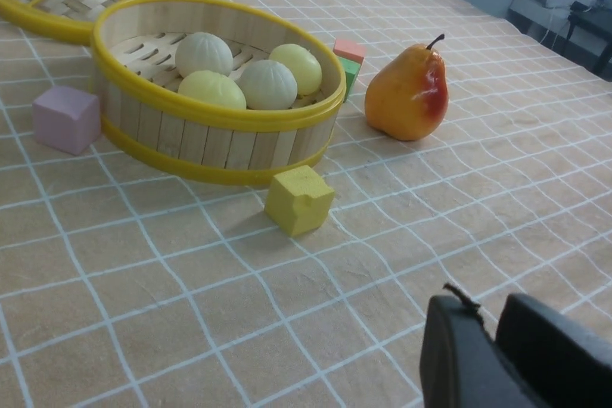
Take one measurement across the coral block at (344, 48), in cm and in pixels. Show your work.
True span ≈ 3.7 cm
Edge pixels: (334, 45), (364, 56)
Span in pixels = sqrt((364 - 334)^2 + (56 - 45)^2) = 32 px
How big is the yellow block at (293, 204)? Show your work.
True span ≈ 4.8 cm
Edge pixels: (275, 222), (321, 177)
Span in pixels = sqrt((321 - 275)^2 + (222 - 177)^2) = 64 px
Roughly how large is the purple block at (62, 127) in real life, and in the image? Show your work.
True span ≈ 4.7 cm
Edge pixels: (56, 149), (75, 89)
Span in pixels = sqrt((75 - 56)^2 + (149 - 89)^2) = 63 px
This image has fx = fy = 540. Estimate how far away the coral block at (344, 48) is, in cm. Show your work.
Depth = focal length * true span / span in pixels = 540 * 3.7 / 32 = 62.4 cm
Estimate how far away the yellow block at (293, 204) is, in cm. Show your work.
Depth = focal length * true span / span in pixels = 540 * 4.8 / 64 = 40.5 cm
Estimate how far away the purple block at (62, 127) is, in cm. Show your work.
Depth = focal length * true span / span in pixels = 540 * 4.7 / 63 = 40.3 cm
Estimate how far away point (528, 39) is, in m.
1.020
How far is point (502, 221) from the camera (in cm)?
48.7
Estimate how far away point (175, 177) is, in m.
0.417
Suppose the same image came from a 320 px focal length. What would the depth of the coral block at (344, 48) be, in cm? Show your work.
Depth = focal length * true span / span in pixels = 320 * 3.7 / 32 = 37.0 cm
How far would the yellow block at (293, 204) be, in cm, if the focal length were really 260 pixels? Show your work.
Depth = focal length * true span / span in pixels = 260 * 4.8 / 64 = 19.5 cm
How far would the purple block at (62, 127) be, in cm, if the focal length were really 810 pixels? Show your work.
Depth = focal length * true span / span in pixels = 810 * 4.7 / 63 = 60.4 cm
